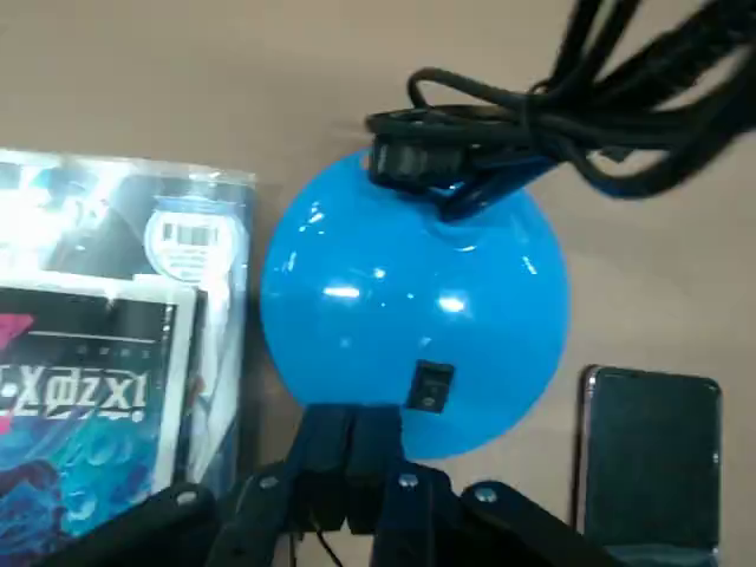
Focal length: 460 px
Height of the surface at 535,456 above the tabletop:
0 mm.
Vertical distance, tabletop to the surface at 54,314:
20 mm.
